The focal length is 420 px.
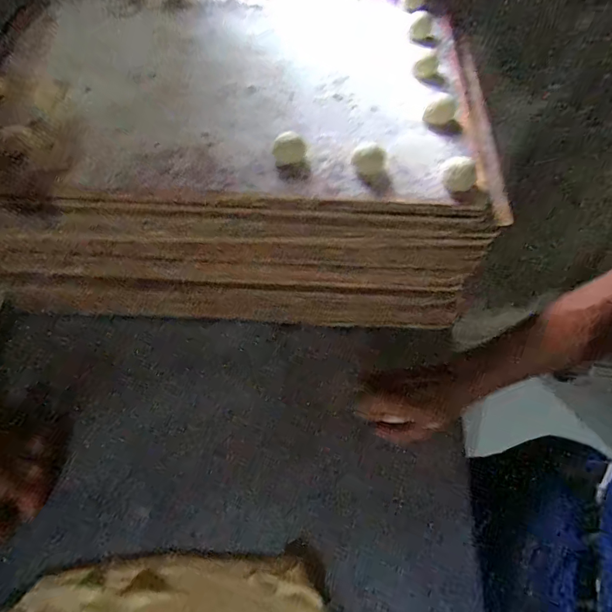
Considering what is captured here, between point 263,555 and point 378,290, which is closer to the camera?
point 263,555

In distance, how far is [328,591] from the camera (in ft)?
1.332

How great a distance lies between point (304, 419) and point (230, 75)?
1.397 ft

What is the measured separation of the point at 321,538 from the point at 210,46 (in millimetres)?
613

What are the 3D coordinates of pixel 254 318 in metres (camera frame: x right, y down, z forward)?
(-0.068, 0.016, 0.556)

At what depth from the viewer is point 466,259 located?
0.458 m

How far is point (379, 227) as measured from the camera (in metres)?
0.424

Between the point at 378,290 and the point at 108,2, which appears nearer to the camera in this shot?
the point at 378,290

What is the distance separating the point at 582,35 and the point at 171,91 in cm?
43.6

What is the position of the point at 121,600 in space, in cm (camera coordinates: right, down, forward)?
(-17.6, 28.0, 40.0)

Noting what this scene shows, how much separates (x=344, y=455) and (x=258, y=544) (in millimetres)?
128

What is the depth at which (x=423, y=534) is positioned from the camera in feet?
1.435

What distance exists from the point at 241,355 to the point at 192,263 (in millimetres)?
133

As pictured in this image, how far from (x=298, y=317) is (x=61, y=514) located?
341 mm

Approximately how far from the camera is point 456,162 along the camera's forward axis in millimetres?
391

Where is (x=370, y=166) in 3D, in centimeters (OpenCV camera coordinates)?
(6.2, -13.7, 41.0)

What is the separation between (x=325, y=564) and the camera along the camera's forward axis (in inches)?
16.60

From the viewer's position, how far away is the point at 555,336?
0.422 metres

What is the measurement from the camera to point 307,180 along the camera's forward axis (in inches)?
15.90

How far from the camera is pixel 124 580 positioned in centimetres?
41.0

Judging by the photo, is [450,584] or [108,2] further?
[108,2]
